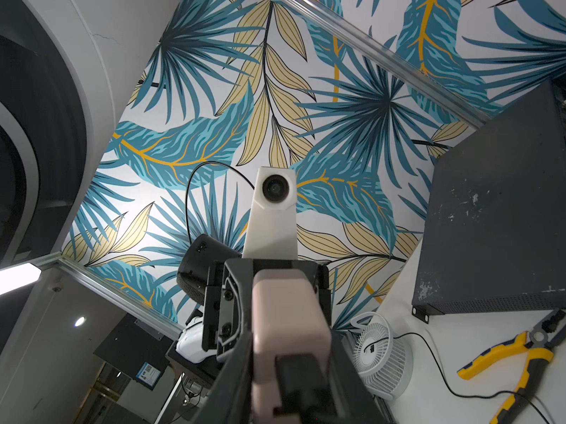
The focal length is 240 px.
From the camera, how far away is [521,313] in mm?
361

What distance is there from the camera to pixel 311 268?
6.65 inches

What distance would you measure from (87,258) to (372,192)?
95.2 cm

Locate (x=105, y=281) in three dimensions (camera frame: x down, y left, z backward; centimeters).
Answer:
(21.5, 59.2, -81.0)

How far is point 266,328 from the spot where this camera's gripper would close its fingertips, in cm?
2.3

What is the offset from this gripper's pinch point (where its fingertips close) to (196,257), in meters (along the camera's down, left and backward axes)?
(-0.004, 0.096, -0.164)

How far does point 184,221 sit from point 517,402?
2.629ft

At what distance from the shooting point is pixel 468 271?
430mm

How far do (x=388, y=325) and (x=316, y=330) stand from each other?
512 millimetres

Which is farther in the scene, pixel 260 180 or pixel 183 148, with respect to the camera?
pixel 183 148

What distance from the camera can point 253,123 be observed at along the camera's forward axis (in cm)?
72.3

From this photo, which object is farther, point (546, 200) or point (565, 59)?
point (565, 59)

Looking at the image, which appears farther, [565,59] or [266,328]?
[565,59]

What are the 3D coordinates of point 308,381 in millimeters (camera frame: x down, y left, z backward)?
(47, -8, -71)

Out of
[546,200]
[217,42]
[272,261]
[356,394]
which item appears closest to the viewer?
[356,394]

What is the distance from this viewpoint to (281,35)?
0.70 meters

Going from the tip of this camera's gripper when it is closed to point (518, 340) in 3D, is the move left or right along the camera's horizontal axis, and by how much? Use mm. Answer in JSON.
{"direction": "right", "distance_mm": 333}

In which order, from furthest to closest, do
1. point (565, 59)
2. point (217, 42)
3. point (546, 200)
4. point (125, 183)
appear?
point (125, 183) → point (217, 42) → point (565, 59) → point (546, 200)

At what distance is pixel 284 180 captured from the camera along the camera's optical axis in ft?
0.62

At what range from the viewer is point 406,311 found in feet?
1.93

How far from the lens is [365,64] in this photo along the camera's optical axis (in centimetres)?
70.6

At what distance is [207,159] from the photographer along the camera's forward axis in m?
0.74

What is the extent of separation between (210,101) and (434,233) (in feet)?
2.30

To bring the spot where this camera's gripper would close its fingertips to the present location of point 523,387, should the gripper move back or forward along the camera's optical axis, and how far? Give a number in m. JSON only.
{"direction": "forward", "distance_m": 0.210}

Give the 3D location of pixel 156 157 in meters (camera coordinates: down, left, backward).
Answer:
(-0.158, 0.392, -0.748)

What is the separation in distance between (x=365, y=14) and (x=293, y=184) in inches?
26.06

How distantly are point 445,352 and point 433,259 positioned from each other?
0.17m
